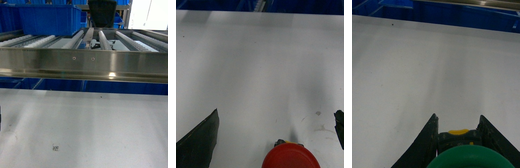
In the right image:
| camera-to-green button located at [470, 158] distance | 59 mm |
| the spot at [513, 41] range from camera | 346 mm |
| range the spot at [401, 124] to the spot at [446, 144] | 174 mm |
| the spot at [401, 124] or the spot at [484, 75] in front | the spot at [401, 124] |
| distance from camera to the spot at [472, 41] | 348 mm |
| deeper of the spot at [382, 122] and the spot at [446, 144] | the spot at [382, 122] |
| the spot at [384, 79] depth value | 291 mm |
